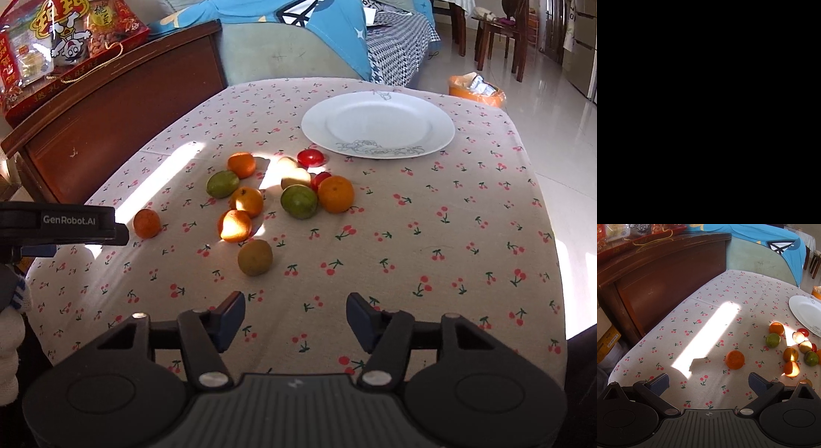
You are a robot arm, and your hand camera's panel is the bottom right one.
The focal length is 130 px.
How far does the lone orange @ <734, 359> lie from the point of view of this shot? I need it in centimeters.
20cm
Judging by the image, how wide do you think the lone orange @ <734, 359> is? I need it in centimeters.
3cm
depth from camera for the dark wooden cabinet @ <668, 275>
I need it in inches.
10in
